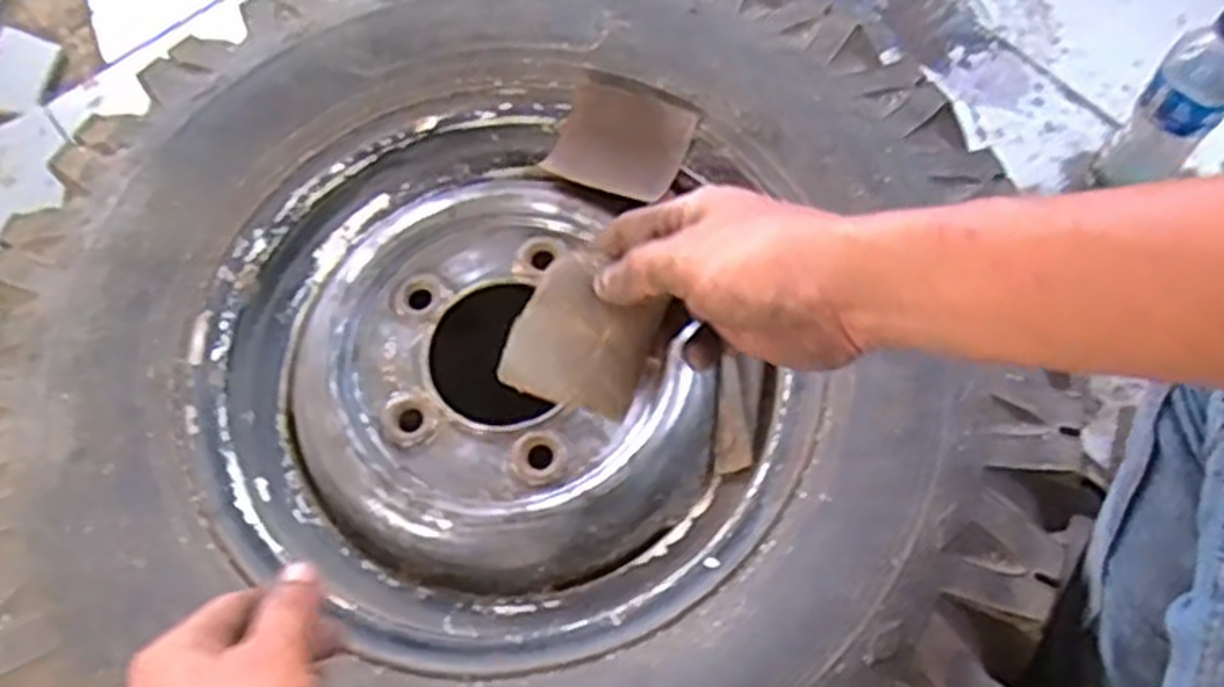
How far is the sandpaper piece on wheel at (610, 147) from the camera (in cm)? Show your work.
Opposite edges: (564, 121), (682, 164)
Physical span ≈ 9.8 cm
Span in pixels = √((682 − 564)² + (164 − 121)²) = 126 px
Focal length ≈ 940 px
Distance from the camera = focal length × physical span / span in pixels = 940 × 9.8 / 126 = 73.1 cm
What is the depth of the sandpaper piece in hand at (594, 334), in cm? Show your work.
Opposite edges: (601, 253), (546, 401)
Physical span ≈ 7.4 cm
Span in pixels = √((601 − 546)² + (401 − 253)²) = 158 px
Distance from the camera = focal length × physical span / span in pixels = 940 × 7.4 / 158 = 44.0 cm
